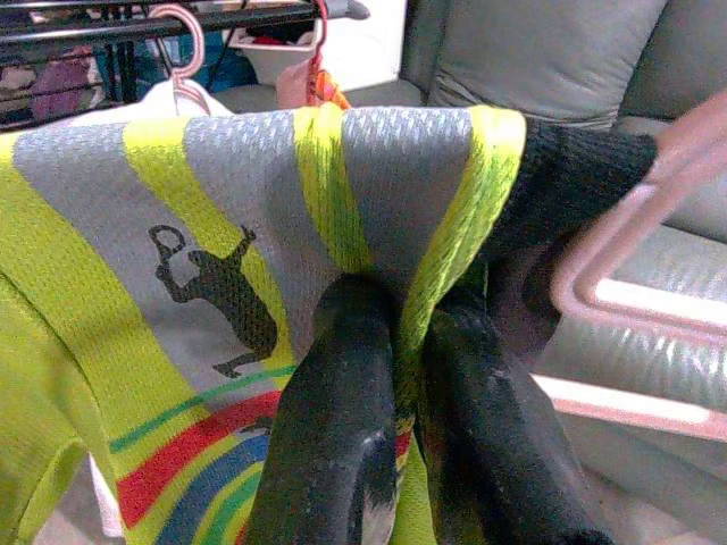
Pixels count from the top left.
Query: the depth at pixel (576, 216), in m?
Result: ~0.07 metres
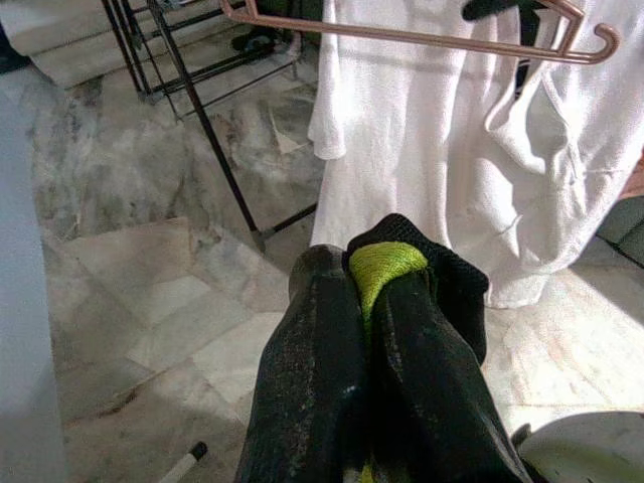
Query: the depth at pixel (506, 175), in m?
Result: ~0.59 metres
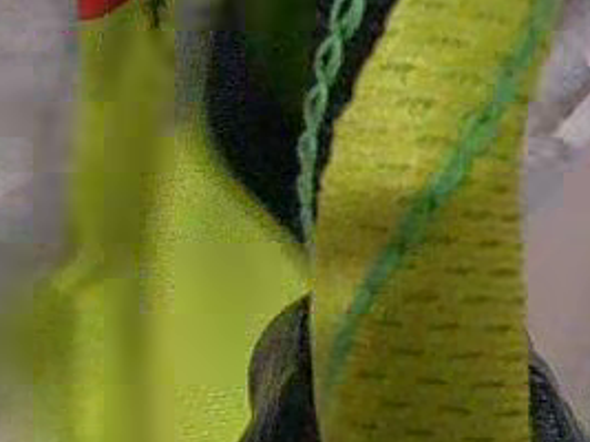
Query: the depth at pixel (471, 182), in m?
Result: ~0.06 metres
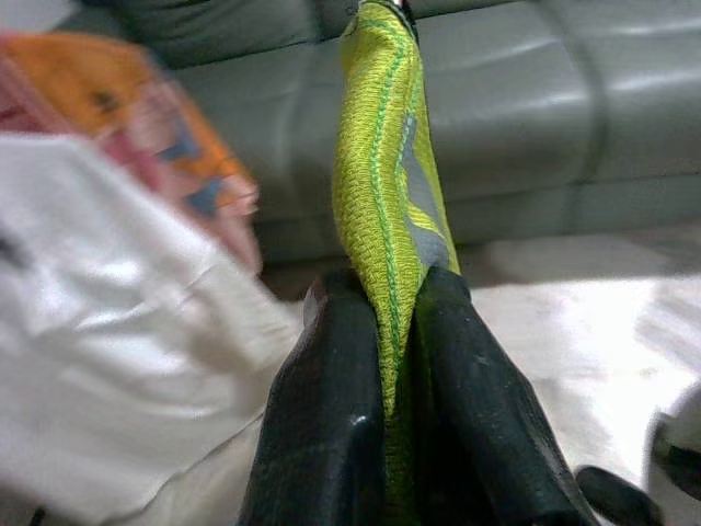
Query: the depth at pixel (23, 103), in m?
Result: ~0.55 metres
